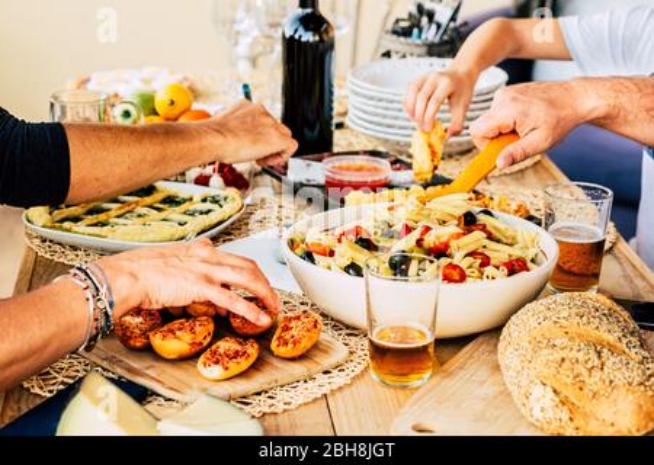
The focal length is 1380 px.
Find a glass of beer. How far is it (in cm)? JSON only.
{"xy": [401, 317], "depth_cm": 140.3}
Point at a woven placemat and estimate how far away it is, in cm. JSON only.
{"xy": [250, 401], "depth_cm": 137.7}
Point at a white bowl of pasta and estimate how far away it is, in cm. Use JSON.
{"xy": [454, 297], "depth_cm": 145.3}
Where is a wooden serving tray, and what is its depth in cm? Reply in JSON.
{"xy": [227, 390], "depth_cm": 137.8}
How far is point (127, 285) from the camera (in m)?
1.435
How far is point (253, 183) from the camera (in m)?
2.098
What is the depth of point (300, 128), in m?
2.133
